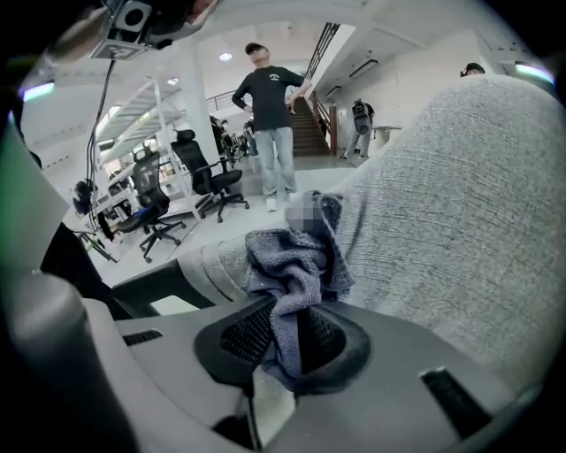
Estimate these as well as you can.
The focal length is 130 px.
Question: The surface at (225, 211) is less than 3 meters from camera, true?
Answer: Yep

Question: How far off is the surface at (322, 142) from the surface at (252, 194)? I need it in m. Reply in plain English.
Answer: Estimated: 3.06 meters.

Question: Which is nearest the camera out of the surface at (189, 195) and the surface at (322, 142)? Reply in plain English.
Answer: It looks like the surface at (189, 195) is nearer.

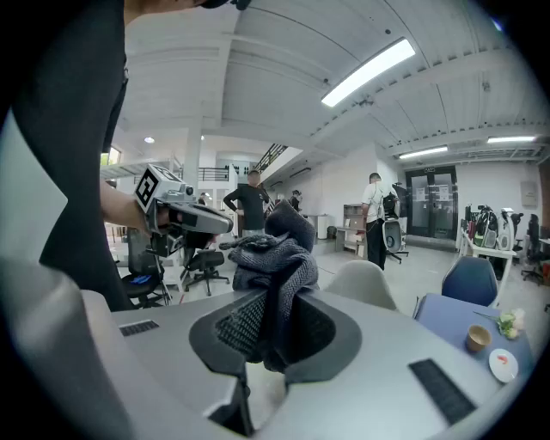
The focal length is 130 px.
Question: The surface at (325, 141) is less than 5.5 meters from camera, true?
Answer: Yep

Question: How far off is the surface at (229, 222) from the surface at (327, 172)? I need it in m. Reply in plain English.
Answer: Estimated: 4.71 meters.

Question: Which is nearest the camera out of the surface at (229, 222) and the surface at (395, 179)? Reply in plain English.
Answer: It looks like the surface at (229, 222) is nearer.

